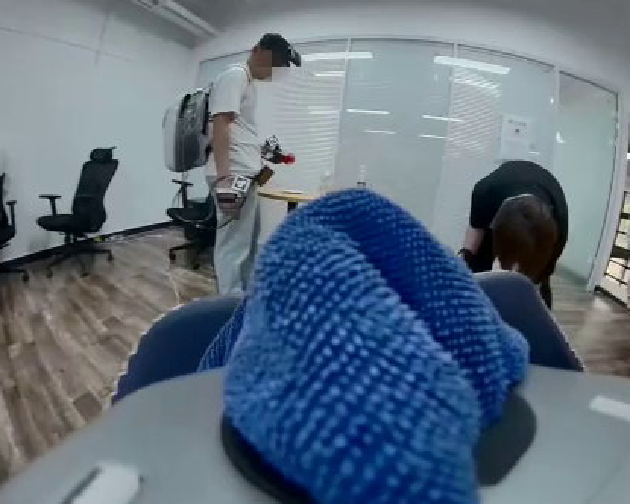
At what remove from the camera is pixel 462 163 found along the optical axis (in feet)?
5.786

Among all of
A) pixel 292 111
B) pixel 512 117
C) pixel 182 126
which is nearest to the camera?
pixel 182 126

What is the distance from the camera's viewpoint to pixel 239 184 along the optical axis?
113.5 centimetres

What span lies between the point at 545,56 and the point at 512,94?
65.5cm

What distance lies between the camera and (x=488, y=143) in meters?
1.607

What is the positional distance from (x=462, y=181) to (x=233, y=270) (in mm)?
2077

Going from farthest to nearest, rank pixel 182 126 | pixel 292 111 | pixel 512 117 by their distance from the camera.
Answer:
pixel 292 111 > pixel 512 117 > pixel 182 126

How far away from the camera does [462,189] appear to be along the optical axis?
183.3 centimetres

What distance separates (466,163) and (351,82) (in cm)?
142.6

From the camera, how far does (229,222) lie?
1296 millimetres

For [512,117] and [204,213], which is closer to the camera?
[512,117]

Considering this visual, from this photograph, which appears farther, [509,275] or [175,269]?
[175,269]

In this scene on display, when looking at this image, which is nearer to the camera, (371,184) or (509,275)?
(509,275)

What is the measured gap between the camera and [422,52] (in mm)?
1582

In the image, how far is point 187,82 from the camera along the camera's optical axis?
104.11 inches

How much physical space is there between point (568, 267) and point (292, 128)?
139.13 inches

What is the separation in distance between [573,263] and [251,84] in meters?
3.418

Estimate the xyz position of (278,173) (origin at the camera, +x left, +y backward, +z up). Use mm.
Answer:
(423, -2496, 853)

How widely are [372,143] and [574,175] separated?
2238 millimetres

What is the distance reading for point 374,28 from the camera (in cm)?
167.5

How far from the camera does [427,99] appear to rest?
1714 millimetres

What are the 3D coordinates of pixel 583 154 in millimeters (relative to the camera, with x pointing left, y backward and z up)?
(-2717, -1203, 988)

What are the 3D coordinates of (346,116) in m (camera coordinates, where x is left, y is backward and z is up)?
(-0.268, -2.057, 1.362)
